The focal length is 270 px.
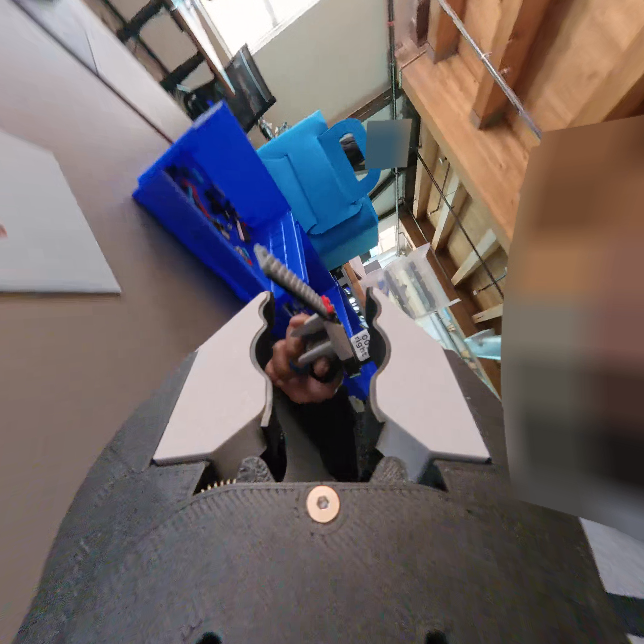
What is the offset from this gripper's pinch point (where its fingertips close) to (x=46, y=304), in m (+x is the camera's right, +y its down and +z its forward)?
(-0.173, 0.005, 0.017)

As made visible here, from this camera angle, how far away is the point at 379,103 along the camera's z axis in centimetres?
465.9

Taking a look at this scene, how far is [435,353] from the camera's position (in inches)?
3.60

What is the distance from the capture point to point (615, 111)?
2057 millimetres

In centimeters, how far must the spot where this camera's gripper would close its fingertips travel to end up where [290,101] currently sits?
518.6

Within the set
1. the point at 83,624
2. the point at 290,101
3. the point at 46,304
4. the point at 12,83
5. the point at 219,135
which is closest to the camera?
the point at 83,624

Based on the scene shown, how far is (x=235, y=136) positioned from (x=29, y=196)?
388 mm

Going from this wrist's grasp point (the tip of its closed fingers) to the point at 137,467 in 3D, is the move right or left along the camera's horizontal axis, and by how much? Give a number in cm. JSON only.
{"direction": "left", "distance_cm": 4.1}

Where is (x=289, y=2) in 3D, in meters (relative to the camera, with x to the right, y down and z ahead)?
(-0.375, -3.740, 3.163)

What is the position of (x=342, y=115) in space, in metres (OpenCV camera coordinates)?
(0.358, -3.579, 4.684)

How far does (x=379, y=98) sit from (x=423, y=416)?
238.02 inches

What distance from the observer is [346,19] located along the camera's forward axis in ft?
11.18

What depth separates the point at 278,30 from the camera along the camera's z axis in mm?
3268

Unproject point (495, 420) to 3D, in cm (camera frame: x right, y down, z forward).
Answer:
(4.5, 2.5, 7.0)

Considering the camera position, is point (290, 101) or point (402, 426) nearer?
point (402, 426)

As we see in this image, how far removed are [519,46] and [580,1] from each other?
0.55 meters

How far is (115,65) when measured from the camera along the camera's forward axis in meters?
0.39

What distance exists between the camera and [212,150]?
0.49 meters

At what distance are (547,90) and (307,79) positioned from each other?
2980 mm

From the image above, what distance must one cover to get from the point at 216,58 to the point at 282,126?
56.78 inches

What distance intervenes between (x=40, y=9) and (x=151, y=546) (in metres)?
0.53

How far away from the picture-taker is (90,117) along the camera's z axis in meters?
0.29

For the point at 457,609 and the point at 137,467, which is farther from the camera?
the point at 137,467

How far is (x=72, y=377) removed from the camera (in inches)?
6.48

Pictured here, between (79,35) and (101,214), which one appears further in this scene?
(79,35)

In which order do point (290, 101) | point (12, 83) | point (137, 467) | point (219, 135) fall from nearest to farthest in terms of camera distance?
point (137, 467)
point (12, 83)
point (219, 135)
point (290, 101)

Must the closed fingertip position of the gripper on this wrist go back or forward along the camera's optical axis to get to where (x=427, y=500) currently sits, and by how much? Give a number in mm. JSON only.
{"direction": "back", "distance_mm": 102}
